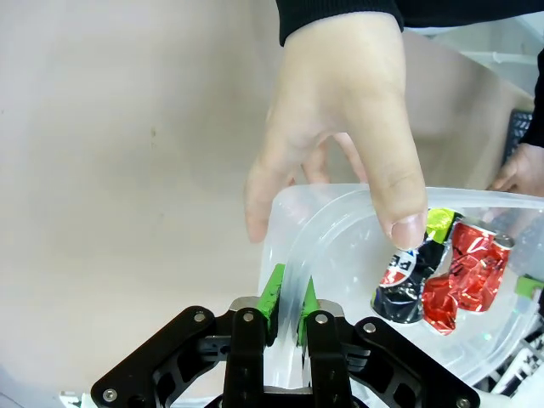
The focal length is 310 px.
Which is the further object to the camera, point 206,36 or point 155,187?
point 155,187

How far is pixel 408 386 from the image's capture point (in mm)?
82

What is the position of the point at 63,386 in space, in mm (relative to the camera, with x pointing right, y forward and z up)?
(-356, 376, -304)

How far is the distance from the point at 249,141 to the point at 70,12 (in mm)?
254

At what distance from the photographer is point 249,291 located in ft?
1.308

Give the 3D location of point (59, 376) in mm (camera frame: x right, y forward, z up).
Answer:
(-351, 367, -277)

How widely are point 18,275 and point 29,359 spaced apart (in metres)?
0.173

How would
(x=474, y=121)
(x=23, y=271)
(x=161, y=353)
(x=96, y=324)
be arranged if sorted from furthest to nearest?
1. (x=474, y=121)
2. (x=96, y=324)
3. (x=23, y=271)
4. (x=161, y=353)

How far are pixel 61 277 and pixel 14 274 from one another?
7.6cm

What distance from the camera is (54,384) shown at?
1.212 ft

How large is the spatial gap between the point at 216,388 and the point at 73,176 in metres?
0.387

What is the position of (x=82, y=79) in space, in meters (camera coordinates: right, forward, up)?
(-0.196, 0.259, 0.134)

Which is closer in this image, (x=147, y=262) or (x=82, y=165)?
(x=82, y=165)

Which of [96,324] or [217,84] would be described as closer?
[217,84]

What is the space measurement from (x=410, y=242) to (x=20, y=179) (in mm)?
379

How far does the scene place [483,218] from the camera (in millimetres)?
256

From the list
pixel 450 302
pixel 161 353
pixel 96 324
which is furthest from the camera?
pixel 96 324

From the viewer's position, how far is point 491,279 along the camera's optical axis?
9.72 inches

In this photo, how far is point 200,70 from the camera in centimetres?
29.1

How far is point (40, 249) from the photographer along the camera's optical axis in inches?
11.82

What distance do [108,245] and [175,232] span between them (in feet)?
0.275

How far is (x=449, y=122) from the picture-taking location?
398mm

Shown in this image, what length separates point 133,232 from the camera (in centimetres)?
32.9
